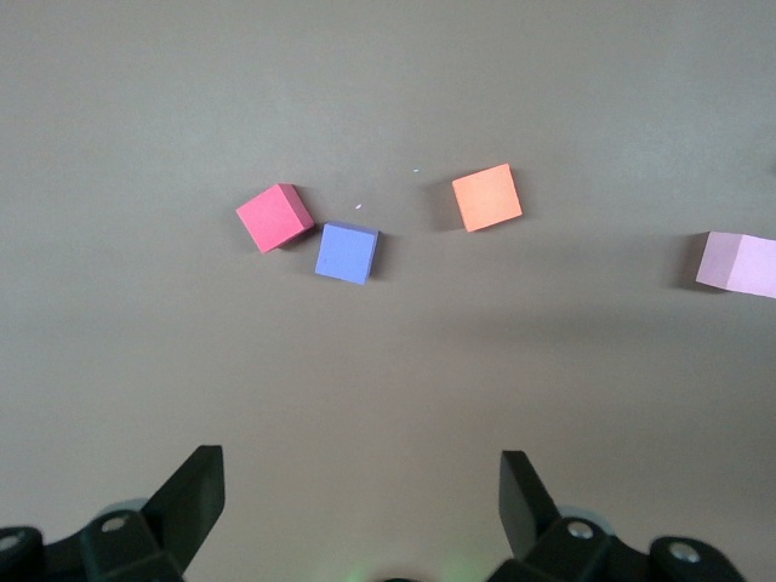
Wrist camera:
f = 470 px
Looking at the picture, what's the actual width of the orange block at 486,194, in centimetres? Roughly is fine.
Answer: It's about 6 cm across.
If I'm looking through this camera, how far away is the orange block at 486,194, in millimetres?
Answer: About 519 mm from the camera.
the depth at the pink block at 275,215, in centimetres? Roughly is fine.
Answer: 54 cm.
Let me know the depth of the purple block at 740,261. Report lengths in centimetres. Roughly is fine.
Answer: Its depth is about 52 cm.
